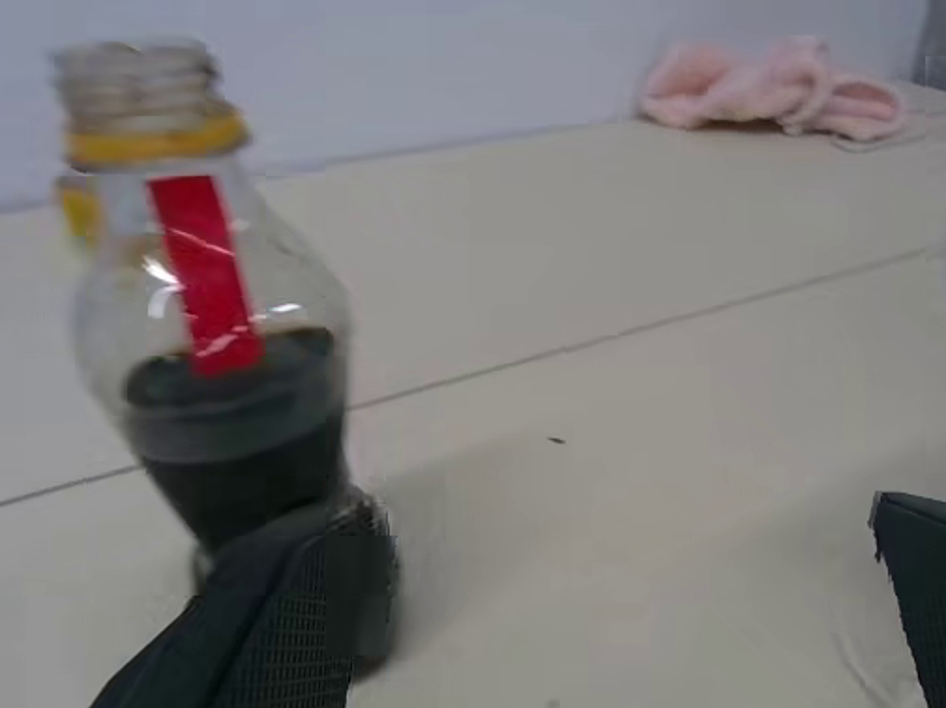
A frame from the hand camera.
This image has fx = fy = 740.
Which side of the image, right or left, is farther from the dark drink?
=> Right
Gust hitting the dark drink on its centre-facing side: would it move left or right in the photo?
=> Left
